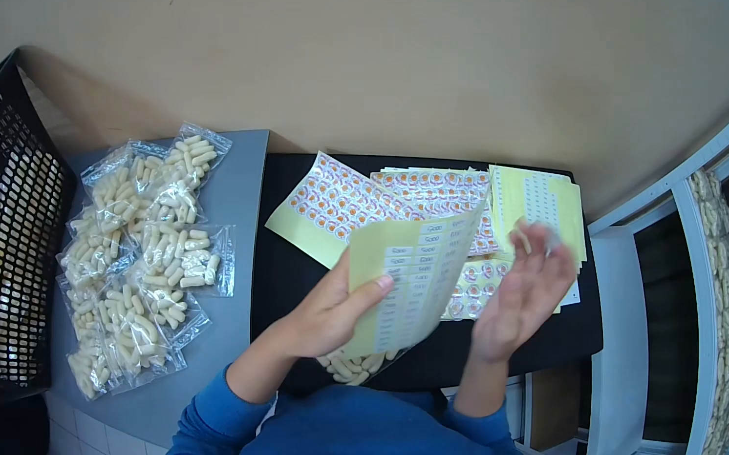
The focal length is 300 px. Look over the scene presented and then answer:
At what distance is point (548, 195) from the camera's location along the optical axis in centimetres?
51.0

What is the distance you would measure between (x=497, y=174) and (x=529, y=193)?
7.5 cm

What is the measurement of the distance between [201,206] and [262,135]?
0.145m

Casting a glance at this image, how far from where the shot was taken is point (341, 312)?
0.663 feet

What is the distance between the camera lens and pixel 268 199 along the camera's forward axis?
476 mm

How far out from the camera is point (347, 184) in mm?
487

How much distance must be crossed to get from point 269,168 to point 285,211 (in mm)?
82

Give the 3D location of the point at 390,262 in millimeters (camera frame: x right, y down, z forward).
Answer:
(18, 25, 215)

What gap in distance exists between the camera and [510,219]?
487mm

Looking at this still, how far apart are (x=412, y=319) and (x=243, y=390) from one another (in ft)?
0.548

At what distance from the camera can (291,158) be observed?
494 millimetres

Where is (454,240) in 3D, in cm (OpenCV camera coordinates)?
(6.7, 1.0, 21.9)

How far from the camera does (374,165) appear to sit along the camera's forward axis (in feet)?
1.603

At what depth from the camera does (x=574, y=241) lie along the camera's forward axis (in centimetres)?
49.0

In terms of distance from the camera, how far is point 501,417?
0.899 feet

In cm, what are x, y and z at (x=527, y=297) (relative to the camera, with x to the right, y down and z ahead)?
(13.2, 5.8, 21.5)
